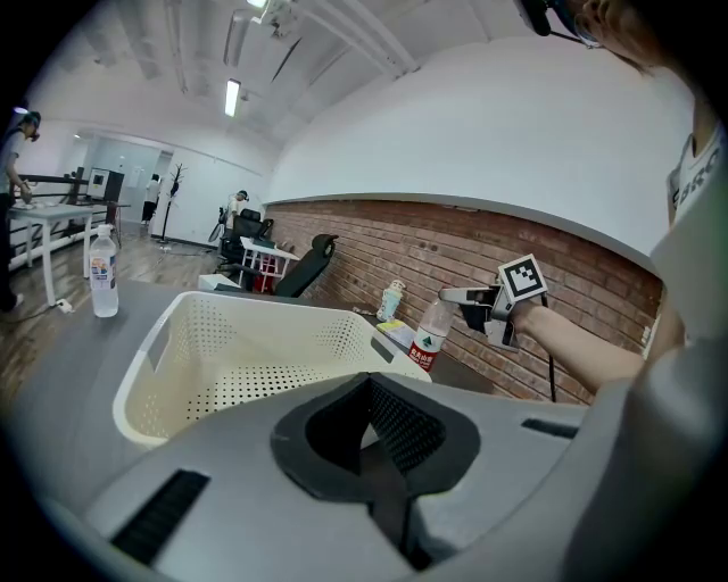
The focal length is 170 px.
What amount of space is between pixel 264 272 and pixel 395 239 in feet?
4.759

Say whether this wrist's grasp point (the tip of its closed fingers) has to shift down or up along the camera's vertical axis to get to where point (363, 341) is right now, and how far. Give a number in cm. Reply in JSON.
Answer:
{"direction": "down", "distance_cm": 6.9}

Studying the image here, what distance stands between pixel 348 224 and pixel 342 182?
0.353 meters

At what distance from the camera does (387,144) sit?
38.53 inches

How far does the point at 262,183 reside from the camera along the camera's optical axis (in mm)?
3688

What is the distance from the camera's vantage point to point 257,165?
134.24 inches

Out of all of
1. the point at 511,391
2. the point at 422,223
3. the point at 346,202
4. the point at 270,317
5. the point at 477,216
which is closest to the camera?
the point at 270,317

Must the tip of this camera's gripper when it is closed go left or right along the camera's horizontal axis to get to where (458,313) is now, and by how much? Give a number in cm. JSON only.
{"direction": "right", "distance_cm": 42.8}

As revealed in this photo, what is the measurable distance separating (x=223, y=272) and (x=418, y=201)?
3.038 meters

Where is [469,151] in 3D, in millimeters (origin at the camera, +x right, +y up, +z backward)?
(495, 645, -610)

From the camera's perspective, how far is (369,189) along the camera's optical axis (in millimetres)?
1042

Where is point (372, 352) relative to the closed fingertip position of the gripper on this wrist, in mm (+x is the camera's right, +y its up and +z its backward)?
(10, -87, -247)

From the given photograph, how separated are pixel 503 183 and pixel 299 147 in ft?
10.808

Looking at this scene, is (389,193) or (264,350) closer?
(264,350)

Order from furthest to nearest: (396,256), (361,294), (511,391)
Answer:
1. (361,294)
2. (396,256)
3. (511,391)

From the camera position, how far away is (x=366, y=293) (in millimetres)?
1137

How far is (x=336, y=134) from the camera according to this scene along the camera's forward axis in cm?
154.3

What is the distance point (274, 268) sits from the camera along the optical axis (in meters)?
1.823

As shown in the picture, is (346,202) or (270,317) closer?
(270,317)

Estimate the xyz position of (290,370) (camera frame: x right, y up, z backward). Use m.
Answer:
(-0.162, -0.181, -0.341)

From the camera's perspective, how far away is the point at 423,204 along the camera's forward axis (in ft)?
2.992

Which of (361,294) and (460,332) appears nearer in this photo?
(460,332)

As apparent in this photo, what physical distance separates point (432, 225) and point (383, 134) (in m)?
0.840

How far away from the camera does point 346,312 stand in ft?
1.347

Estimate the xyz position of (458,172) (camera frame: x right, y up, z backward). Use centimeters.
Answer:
(43.6, 53.5, -64.6)

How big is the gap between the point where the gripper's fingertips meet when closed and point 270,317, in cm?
27.9

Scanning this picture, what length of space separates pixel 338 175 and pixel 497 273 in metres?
1.409
